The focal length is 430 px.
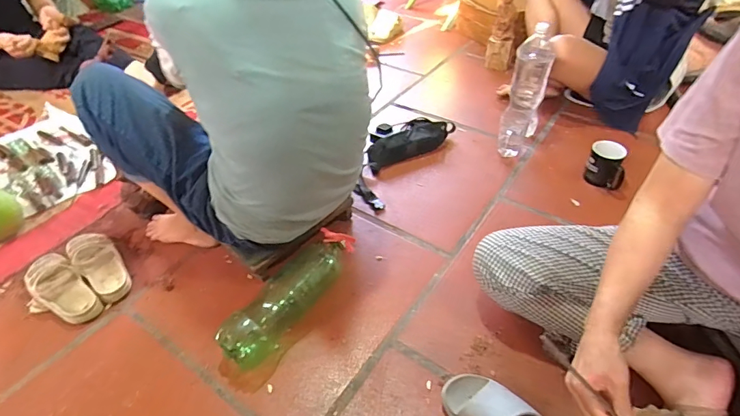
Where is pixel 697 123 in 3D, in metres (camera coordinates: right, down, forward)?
(0.432, -0.112, 0.567)

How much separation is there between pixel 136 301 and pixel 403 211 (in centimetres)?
65.6

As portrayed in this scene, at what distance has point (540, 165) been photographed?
4.097 ft

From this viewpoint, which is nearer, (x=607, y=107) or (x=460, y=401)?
(x=460, y=401)

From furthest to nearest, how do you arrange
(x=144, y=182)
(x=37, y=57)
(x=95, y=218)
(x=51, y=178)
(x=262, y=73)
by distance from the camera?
(x=37, y=57), (x=51, y=178), (x=95, y=218), (x=144, y=182), (x=262, y=73)

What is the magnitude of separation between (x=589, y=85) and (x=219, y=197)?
3.705ft

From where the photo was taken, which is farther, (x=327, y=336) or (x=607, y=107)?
(x=607, y=107)

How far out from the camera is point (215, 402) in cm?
77.3

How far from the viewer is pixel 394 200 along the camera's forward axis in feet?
3.784

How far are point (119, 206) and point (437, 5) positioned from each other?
6.071 feet

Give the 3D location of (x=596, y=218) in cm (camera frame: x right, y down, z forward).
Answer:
(55.1, 2.6, 104.5)

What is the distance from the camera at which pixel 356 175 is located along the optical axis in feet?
2.993

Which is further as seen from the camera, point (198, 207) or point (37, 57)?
point (37, 57)

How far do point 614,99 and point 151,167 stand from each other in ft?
4.207

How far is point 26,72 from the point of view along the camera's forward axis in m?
1.596

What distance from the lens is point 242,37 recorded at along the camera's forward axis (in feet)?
2.114

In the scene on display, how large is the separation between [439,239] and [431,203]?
0.131 meters

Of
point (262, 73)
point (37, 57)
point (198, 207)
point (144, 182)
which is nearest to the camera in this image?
point (262, 73)

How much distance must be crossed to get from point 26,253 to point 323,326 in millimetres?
758

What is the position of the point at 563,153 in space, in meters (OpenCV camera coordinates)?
(0.571, -0.160, 1.266)

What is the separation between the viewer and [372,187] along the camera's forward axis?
3.926 ft

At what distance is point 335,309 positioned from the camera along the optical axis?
2.963ft

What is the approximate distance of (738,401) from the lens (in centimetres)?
71.3
